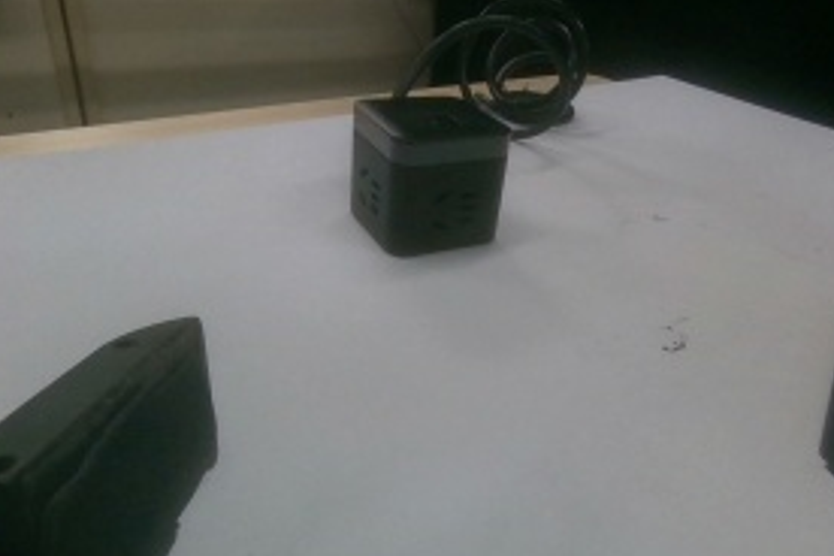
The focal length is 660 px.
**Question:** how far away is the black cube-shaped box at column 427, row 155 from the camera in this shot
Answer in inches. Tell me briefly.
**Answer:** The black cube-shaped box at column 427, row 155 is at a depth of 11.1 in.

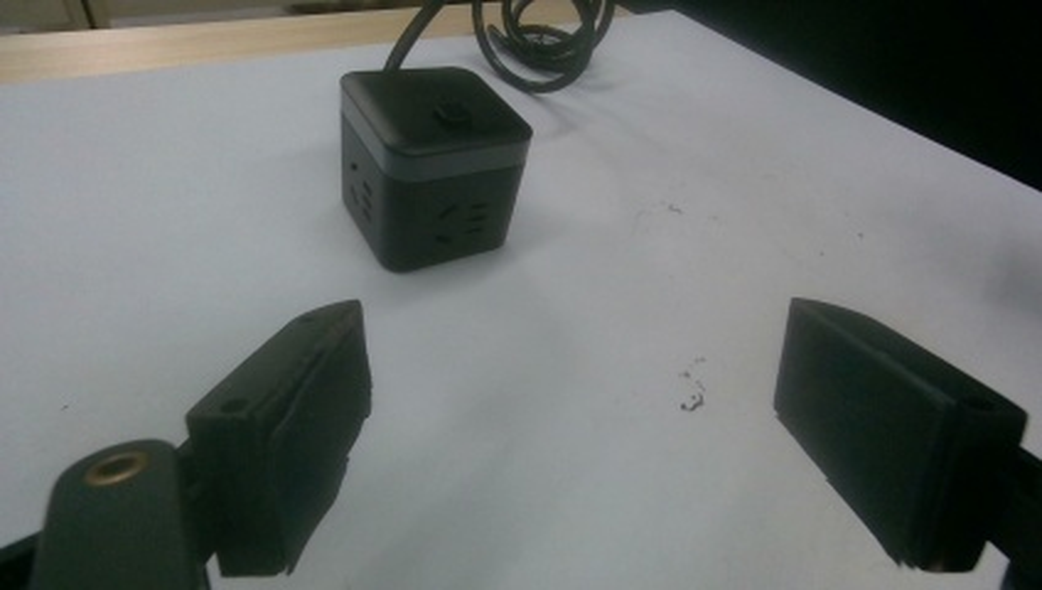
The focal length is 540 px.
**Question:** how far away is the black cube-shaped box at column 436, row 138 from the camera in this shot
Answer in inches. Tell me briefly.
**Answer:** The black cube-shaped box at column 436, row 138 is at a depth of 7.3 in.

